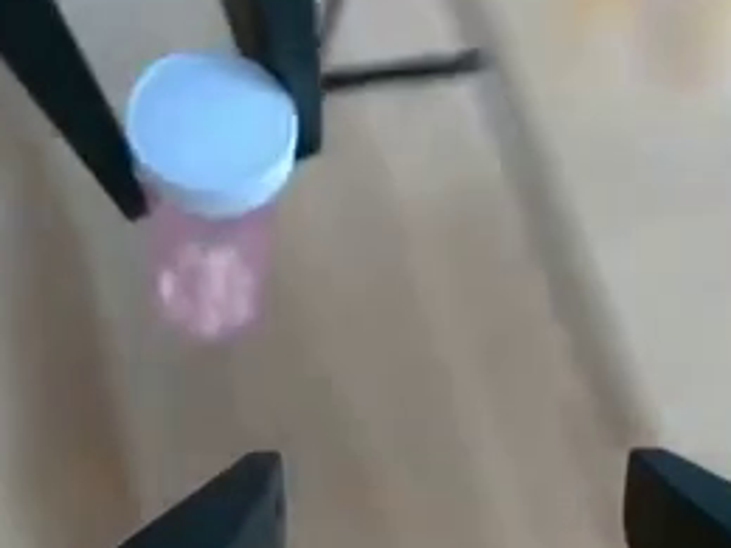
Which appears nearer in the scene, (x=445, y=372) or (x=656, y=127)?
(x=656, y=127)

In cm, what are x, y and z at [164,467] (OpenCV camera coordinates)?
(-7.5, 7.3, 33.9)

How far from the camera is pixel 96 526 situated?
0.324m

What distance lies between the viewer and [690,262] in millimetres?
252

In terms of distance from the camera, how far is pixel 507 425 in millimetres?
381

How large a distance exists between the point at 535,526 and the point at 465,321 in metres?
0.091

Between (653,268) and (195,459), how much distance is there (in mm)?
186

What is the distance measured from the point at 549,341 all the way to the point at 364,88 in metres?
0.145

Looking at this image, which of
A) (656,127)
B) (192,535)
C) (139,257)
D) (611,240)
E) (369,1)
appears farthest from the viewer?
(369,1)

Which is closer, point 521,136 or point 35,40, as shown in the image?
point 35,40

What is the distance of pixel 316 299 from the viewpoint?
0.382 m

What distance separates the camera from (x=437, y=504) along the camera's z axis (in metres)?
0.359

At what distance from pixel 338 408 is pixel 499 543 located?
0.276 feet

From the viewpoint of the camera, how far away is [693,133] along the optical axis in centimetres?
27.2

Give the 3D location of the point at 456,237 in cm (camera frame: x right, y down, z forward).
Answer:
(4.1, -1.6, 41.1)

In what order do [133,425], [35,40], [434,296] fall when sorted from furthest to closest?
[434,296] > [133,425] > [35,40]

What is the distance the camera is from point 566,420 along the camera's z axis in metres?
0.389

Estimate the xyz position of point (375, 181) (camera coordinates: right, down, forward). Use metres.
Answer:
(0.005, -0.041, 0.412)

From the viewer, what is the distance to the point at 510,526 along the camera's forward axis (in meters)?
0.363

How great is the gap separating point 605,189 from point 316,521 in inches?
6.77

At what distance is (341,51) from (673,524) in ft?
1.216

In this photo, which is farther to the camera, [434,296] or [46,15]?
[434,296]

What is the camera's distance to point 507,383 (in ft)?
1.274
